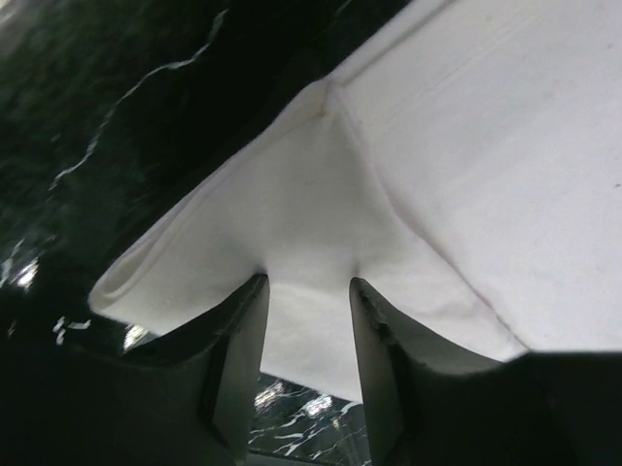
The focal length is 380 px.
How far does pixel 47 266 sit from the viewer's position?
0.12 metres

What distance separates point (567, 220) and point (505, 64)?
10.0 cm

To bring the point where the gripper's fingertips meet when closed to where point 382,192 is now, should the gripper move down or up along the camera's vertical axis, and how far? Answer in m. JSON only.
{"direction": "up", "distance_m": 0.035}

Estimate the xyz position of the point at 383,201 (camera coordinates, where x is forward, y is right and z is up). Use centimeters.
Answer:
(13.6, 2.5, 1.3)

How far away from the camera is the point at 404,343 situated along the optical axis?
0.08 metres

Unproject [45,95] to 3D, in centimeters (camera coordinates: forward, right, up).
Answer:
(9.1, -6.5, 3.4)

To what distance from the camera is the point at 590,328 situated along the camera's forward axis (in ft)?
0.92

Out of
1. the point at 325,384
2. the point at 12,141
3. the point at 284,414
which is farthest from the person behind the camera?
the point at 284,414

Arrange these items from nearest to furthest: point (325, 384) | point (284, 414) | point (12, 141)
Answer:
point (12, 141) < point (325, 384) < point (284, 414)

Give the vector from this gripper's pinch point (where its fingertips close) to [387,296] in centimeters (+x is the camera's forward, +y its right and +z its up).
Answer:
(2.0, 3.5, -0.8)

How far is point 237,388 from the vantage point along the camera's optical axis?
0.09 m

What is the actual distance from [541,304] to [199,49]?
235mm

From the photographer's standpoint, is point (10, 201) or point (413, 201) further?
point (413, 201)

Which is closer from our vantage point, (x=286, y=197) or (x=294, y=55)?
(x=294, y=55)

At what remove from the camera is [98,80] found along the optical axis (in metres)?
0.09

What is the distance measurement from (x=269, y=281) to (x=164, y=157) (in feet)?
0.21

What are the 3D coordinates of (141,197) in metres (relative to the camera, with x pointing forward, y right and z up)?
(0.115, -0.052, 0.012)

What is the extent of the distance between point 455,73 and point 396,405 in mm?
98

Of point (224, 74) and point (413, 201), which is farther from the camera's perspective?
point (413, 201)

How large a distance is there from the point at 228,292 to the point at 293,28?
9.5 cm

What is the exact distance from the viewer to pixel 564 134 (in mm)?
144

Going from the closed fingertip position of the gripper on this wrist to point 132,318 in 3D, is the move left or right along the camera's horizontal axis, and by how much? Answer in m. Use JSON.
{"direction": "left", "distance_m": 0.066}

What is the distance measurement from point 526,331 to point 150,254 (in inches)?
9.45

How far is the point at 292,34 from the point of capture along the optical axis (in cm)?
9.6

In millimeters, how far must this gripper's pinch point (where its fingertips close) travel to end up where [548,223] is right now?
121

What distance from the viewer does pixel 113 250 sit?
0.12 metres

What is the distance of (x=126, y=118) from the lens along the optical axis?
0.10m
